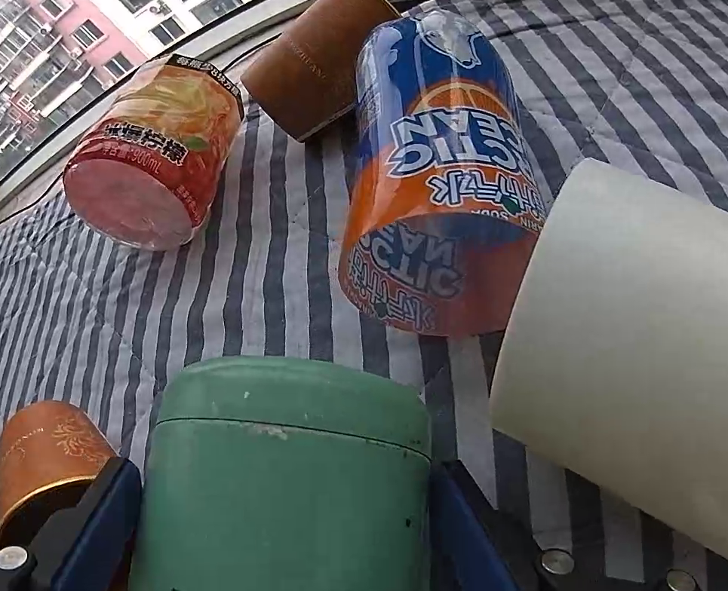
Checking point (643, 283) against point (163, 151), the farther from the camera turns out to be point (163, 151).
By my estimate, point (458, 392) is 0.152 m from the camera.
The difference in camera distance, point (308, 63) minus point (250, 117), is -0.089 m.
